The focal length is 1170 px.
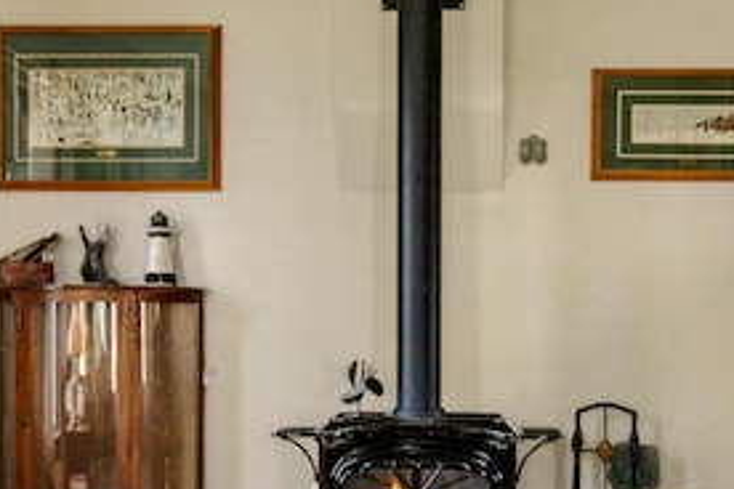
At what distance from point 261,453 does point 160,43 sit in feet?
5.60

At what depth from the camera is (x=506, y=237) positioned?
4658 millimetres

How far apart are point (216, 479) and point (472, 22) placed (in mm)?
2082

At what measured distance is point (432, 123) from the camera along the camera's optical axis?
4324 millimetres

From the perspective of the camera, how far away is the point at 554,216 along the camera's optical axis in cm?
465

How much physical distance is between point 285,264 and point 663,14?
5.96 feet

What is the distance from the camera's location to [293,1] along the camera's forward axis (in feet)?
15.5

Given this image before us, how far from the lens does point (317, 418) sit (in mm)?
4703

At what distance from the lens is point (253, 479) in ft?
15.4

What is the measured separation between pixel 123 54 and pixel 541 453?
2.33 meters

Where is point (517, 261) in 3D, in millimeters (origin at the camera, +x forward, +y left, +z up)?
(4654, -601, -69)

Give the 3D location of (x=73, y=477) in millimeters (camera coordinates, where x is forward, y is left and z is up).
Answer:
(4396, 1095, -868)

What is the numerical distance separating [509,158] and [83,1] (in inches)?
73.0

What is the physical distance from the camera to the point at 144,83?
4.77m

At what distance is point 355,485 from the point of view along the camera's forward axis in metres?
4.06

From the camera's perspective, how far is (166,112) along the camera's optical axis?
4.76 meters

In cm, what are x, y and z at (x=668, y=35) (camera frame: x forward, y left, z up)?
(464, -121, 83)

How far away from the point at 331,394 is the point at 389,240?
661mm
